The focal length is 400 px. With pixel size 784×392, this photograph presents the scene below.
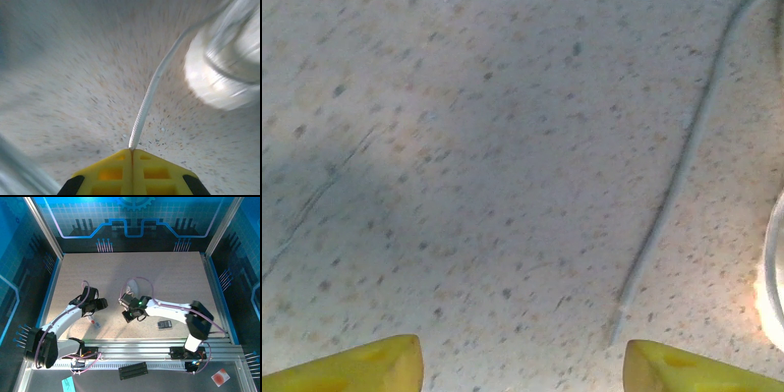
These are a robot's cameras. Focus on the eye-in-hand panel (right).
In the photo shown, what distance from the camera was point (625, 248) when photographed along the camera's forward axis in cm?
17.9

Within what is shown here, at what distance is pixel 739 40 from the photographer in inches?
7.93

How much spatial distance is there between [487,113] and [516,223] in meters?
0.045

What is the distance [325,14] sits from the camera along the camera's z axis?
0.135 m

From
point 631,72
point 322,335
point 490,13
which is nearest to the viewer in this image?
point 322,335

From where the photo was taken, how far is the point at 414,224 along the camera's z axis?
0.146 metres

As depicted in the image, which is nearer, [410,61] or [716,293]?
[410,61]

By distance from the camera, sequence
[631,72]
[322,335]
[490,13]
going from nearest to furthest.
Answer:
1. [322,335]
2. [490,13]
3. [631,72]

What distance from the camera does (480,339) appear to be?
15.6 centimetres

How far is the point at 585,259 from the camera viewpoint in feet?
0.564

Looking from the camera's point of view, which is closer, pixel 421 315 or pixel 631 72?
pixel 421 315

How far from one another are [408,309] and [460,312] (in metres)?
0.020

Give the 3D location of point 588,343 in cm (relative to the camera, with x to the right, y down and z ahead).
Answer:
(2.9, 6.5, 17.3)

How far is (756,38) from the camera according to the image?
20.6cm

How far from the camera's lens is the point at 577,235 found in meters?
0.170

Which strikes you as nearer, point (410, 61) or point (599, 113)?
point (410, 61)

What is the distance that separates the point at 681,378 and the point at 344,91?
133 millimetres

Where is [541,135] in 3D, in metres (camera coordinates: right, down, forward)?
(0.007, -0.024, 0.164)

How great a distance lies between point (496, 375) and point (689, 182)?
0.125 metres

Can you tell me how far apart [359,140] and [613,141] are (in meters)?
0.104

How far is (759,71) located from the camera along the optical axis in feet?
0.678

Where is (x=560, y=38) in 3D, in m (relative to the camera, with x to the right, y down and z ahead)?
(0.016, -0.065, 0.167)

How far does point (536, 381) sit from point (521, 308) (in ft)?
0.108
